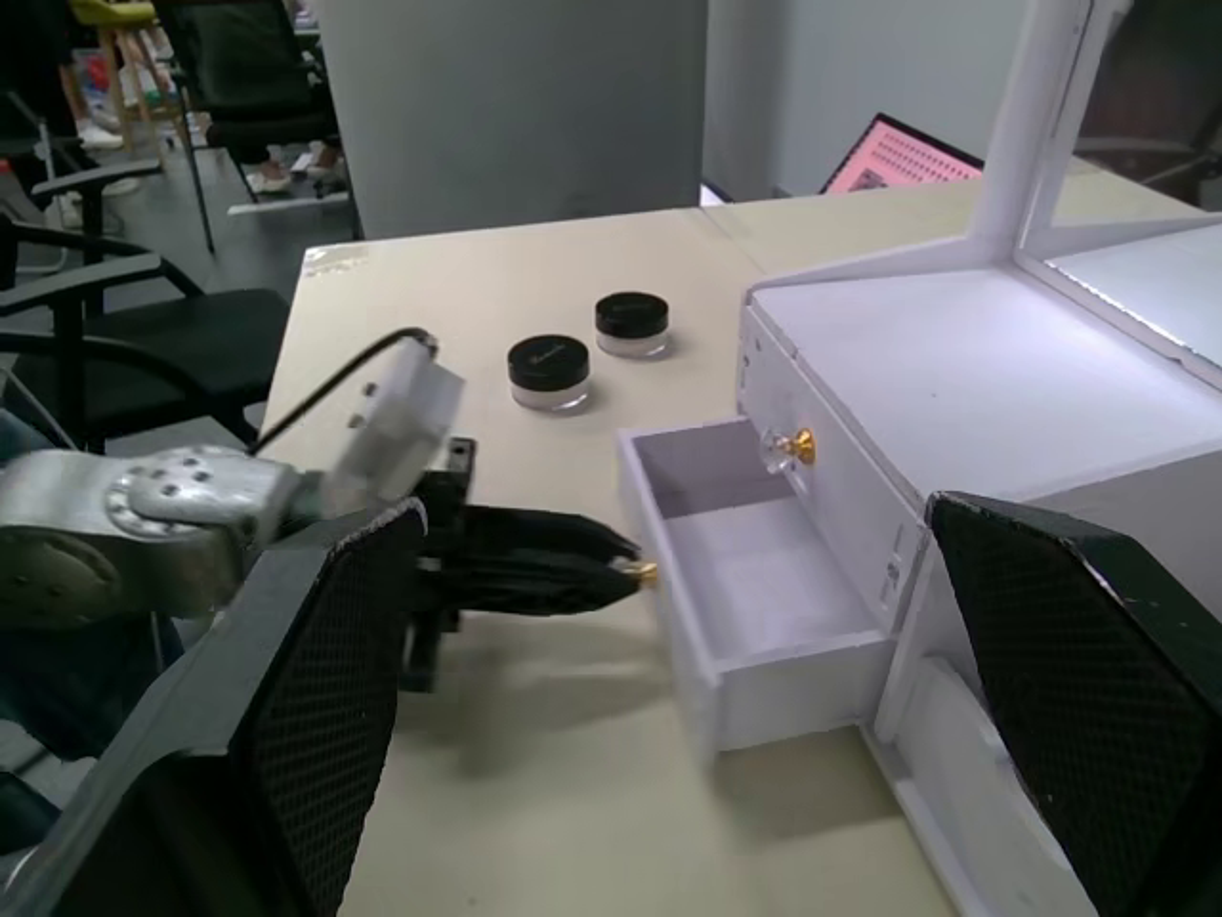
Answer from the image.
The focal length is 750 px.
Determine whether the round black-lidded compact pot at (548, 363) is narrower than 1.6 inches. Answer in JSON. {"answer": false}
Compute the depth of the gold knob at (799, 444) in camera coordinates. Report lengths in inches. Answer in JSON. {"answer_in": 11.7}
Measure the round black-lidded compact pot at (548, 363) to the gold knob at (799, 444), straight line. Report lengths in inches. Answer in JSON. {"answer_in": 9.1}
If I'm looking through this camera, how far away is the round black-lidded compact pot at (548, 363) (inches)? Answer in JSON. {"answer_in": 19.2}
